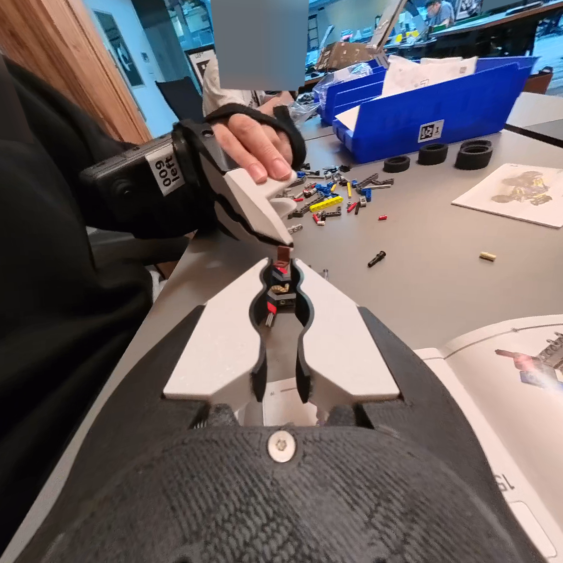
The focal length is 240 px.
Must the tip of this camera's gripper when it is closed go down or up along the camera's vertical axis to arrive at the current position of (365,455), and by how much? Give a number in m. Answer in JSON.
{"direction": "down", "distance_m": 0.050}

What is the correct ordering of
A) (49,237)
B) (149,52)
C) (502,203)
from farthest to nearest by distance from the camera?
(149,52) → (502,203) → (49,237)

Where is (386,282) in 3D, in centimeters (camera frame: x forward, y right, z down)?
(23.7, 10.5, 0.1)

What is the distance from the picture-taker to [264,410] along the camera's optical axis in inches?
6.76

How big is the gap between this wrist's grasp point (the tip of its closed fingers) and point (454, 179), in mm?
358

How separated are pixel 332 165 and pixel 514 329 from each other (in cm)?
45.4

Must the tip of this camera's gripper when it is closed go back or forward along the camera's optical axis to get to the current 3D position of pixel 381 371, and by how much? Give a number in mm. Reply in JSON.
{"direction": "back", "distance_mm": 83}

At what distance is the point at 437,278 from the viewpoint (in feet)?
0.74

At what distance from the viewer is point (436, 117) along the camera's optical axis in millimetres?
423

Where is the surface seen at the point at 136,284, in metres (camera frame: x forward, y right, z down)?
(0.317, -0.195, 0.004)

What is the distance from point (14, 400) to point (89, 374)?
0.05m

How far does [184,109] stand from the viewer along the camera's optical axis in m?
1.26

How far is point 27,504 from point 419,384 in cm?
30.1

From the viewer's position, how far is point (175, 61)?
166.76 inches

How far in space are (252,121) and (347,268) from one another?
0.17 m

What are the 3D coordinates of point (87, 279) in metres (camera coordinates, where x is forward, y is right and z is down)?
(0.259, -0.213, -0.002)

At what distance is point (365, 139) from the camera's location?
445 mm

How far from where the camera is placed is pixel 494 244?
0.793 feet

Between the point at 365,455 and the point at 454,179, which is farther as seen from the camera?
the point at 454,179

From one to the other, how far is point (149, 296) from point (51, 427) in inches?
6.77

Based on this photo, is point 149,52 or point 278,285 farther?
point 149,52

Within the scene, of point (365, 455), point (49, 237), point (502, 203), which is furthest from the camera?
point (502, 203)

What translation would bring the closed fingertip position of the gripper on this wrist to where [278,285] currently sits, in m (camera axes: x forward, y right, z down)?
(0.089, -0.003, 0.019)

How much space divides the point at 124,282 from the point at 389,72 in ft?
2.26

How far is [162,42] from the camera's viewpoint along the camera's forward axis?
406.9cm

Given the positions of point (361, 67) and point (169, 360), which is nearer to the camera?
point (169, 360)

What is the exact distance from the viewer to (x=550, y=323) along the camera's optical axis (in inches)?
6.13
